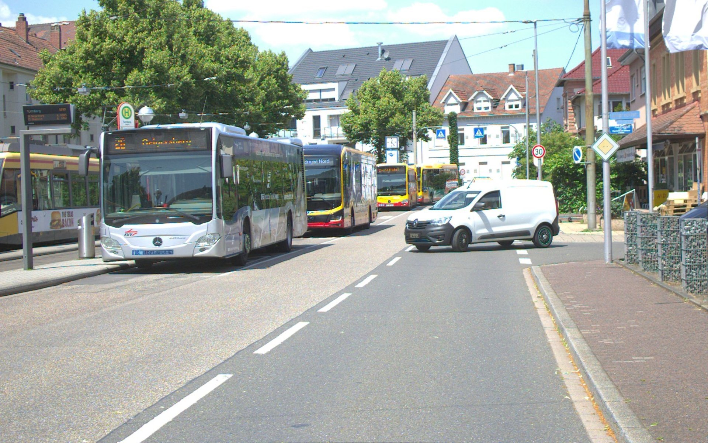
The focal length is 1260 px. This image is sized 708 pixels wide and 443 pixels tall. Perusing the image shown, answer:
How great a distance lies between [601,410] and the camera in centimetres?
887

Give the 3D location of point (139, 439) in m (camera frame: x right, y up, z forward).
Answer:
(-1.30, -1.35, 7.72)

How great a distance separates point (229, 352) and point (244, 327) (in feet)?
7.79

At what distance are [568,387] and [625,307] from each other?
19.7 feet

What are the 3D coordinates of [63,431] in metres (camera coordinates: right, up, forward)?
(-1.85, -1.36, 8.10)

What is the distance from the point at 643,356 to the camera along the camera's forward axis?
1119 centimetres

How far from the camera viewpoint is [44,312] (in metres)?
16.7

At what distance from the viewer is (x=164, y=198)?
2712 centimetres

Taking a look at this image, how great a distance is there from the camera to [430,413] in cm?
873

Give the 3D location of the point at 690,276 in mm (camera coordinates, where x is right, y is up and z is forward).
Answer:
(5194, -908, 19397)

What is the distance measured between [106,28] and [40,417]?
203 feet

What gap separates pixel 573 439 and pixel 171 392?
10.7 feet

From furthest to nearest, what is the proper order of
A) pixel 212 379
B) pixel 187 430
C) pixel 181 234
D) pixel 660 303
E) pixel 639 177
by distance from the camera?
pixel 639 177
pixel 181 234
pixel 660 303
pixel 212 379
pixel 187 430

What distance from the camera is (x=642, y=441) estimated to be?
293 inches

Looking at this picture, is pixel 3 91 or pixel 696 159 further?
pixel 3 91

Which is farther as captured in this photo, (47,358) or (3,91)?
(3,91)

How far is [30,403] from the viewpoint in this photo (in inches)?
364

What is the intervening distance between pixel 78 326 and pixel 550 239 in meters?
20.5

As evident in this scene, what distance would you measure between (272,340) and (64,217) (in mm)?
28411

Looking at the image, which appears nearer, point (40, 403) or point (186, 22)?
point (40, 403)

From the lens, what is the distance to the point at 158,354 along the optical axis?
1194cm

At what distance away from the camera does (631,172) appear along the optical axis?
53416 millimetres

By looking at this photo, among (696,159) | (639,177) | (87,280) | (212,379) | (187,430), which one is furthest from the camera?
(639,177)
